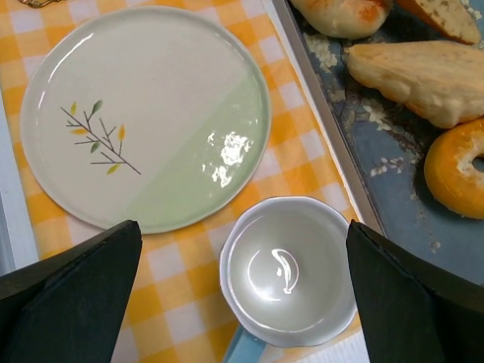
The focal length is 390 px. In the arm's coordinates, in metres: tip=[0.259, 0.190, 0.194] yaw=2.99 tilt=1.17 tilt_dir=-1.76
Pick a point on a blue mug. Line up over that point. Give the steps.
Blue mug: pixel (289, 266)
Spot straight below the gripper: (237, 252)
Error right in the image: about 0.042 m
Error up in the image: about 0.000 m
Image right, in the arm's axes = (cos(yaw), sin(yaw)) = (cos(2.99), sin(2.99)) = (-0.989, 0.151)
Image up, in the arm's axes = (-sin(yaw), cos(yaw)) = (-0.151, -0.989)
Move = error right * image right + error up * image up = 0.042 * (-0.989, 0.151) + 0.000 * (-0.151, -0.989) = (-0.042, 0.006) m
Target = tip + move = (0.259, 0.190) + (-0.042, 0.006) = (0.217, 0.196) m
Length of the move = sqrt((-0.042)^2 + 0.006^2) = 0.042 m
Lined up before moving (within 0.02 m)? 0.042 >= 0.02, so no
